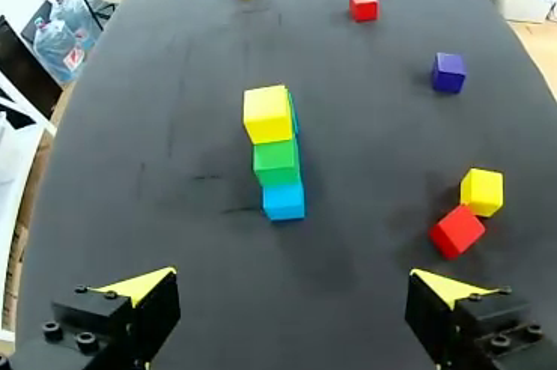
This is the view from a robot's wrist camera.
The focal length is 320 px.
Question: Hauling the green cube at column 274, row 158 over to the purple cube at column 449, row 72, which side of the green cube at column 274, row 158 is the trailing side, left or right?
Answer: left

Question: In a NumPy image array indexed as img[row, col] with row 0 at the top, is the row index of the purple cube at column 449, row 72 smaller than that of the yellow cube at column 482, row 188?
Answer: yes

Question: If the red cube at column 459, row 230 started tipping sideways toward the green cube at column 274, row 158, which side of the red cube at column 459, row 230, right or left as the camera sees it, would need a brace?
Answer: left

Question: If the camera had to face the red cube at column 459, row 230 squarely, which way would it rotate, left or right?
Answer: right

